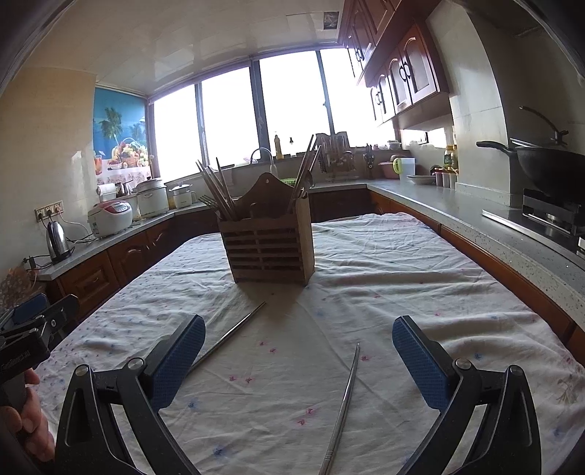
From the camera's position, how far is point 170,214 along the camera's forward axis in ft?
4.56

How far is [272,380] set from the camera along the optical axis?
18.1 cm

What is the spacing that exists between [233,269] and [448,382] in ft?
1.19

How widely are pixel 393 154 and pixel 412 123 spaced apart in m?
0.34

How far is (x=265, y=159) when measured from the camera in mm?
1812

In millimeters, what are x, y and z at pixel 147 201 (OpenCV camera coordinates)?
(-1103, -362, 1375)

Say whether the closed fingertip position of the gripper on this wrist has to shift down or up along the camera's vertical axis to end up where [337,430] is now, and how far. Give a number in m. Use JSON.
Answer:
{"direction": "down", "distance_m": 0.096}

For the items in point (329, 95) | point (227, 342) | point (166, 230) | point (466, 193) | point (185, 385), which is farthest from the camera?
point (329, 95)

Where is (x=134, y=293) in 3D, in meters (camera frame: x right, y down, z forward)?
(-0.344, 0.091, 0.378)

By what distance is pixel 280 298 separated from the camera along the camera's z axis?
0.32m

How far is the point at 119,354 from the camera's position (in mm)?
205

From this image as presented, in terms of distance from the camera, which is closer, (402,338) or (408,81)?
(402,338)

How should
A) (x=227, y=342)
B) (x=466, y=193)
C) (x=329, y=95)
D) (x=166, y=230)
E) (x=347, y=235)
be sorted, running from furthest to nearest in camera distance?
(x=329, y=95) > (x=166, y=230) > (x=466, y=193) > (x=347, y=235) > (x=227, y=342)

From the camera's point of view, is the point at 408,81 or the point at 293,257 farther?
the point at 408,81

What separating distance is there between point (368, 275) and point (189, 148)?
225.4 centimetres

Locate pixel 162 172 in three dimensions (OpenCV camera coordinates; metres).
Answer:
(-1.442, -0.838, 2.001)

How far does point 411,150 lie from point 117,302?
2037 mm

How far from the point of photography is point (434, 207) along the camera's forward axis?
0.50m

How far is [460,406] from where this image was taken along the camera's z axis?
4.1 centimetres

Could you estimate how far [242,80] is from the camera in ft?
5.48

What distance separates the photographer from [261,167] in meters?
1.79

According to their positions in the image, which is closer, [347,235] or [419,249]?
[419,249]

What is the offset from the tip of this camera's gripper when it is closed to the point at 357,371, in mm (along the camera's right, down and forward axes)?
(53, 72, 48)

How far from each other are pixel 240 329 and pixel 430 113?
143.5 centimetres

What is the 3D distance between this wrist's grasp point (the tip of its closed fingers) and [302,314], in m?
0.15

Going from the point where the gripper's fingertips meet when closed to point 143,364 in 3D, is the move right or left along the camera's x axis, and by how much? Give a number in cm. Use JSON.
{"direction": "left", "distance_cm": 5.6}

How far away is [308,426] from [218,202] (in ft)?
1.10
